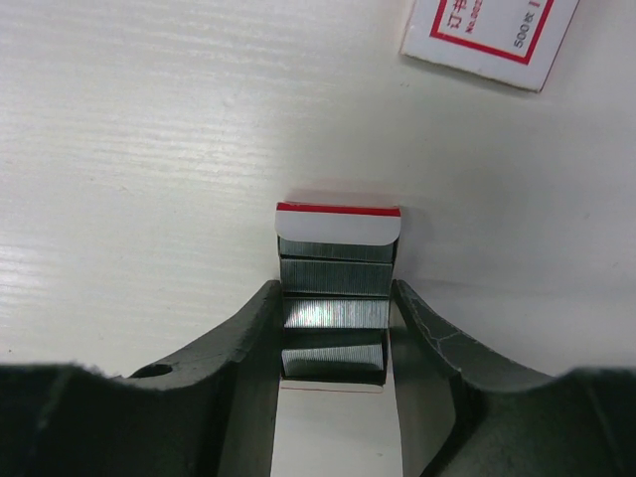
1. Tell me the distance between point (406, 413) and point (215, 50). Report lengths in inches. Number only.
4.4
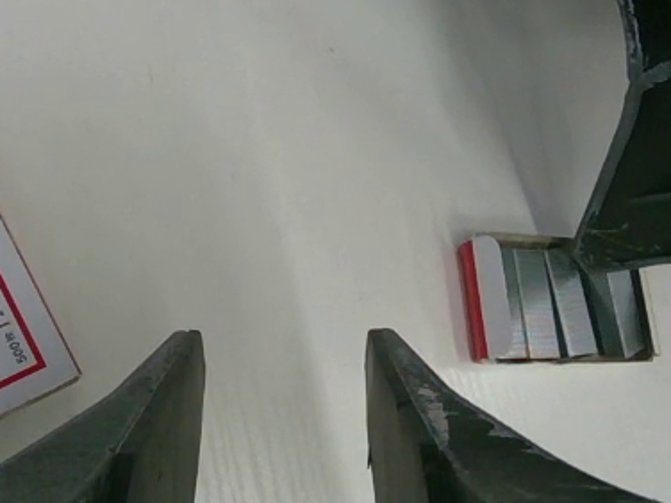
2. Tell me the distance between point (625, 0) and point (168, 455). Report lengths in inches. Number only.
5.5
